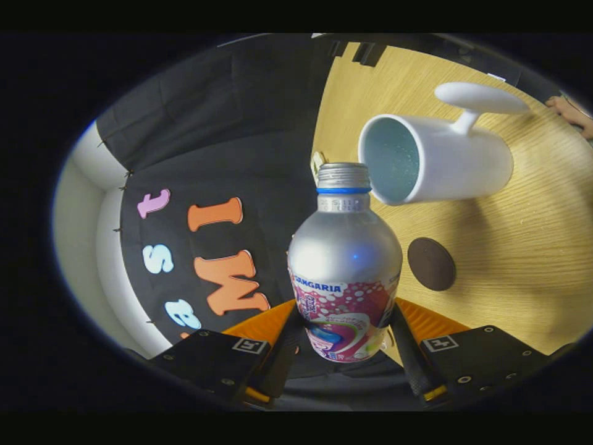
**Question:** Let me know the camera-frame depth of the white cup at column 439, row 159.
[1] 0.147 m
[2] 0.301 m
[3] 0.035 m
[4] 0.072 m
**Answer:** 4

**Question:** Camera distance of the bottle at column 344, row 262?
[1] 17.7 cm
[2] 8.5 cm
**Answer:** 2

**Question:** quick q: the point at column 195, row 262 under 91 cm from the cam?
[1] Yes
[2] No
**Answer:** 1

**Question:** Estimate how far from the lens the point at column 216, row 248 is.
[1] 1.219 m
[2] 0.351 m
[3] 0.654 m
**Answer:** 3

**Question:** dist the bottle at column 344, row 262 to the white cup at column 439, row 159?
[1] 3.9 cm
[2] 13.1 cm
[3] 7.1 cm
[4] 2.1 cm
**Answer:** 3

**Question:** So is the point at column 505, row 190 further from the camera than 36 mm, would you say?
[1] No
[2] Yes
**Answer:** 2

